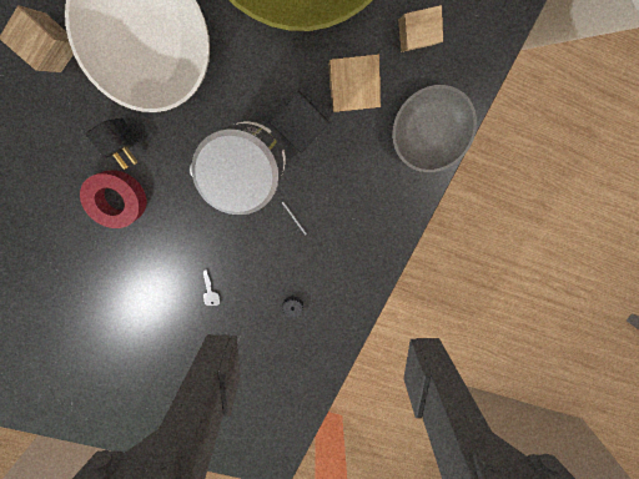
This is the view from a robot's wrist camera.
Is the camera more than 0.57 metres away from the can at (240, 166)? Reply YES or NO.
NO
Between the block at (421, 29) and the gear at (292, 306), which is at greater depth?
the gear
